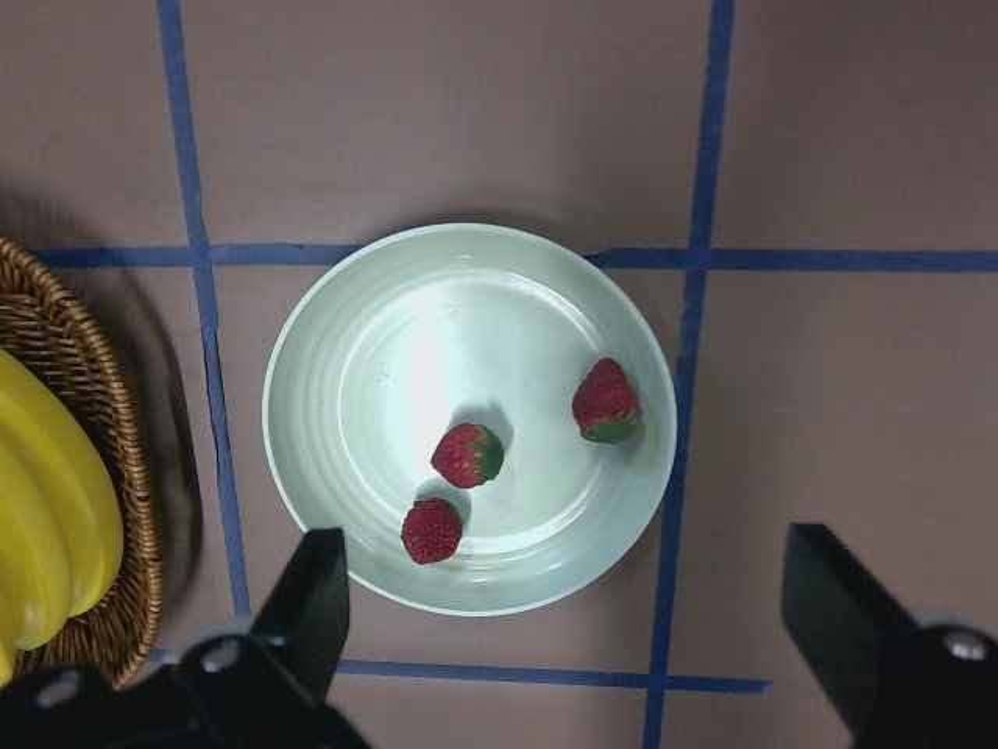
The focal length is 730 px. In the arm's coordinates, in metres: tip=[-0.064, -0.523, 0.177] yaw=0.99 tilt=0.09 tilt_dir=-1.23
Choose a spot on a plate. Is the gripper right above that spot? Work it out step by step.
Plate: pixel (445, 326)
Where the gripper would land: (567, 339)
Offset right in the image: about -0.058 m
Offset up in the image: about 0.006 m
Image right, in the arm's axes = (cos(yaw), sin(yaw)) = (cos(0.99), sin(0.99)) = (0.549, 0.836)
Image up, in the arm's axes = (-sin(yaw), cos(yaw)) = (-0.836, 0.549)
Move = offset right * image right + offset up * image up = -0.058 * (0.549, 0.836) + 0.006 * (-0.836, 0.549) = (-0.037, -0.045) m
New position = tip + move = (-0.064, -0.523) + (-0.037, -0.045) = (-0.101, -0.568) m
Distance to move = sqrt((-0.037)^2 + (-0.045)^2) = 0.058 m
Lined up (within 0.02 m)? 0.058 >= 0.02, so no
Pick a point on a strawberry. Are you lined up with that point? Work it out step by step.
Strawberry: pixel (604, 404)
Where the gripper would land: (567, 339)
Offset right in the image: about 0.016 m
Offset up in the image: about -0.024 m
Image right, in the arm's axes = (cos(yaw), sin(yaw)) = (cos(0.99), sin(0.99)) = (0.549, 0.836)
Image up, in the arm's axes = (-sin(yaw), cos(yaw)) = (-0.836, 0.549)
Move = offset right * image right + offset up * image up = 0.016 * (0.549, 0.836) + (-0.024) * (-0.836, 0.549) = (0.029, 0.000) m
New position = tip + move = (-0.064, -0.523) + (0.029, 0.000) = (-0.035, -0.523) m
Distance to move = sqrt(0.029^2 + 0.000^2) = 0.029 m
Lined up (within 0.02 m)? 0.029 >= 0.02, so no
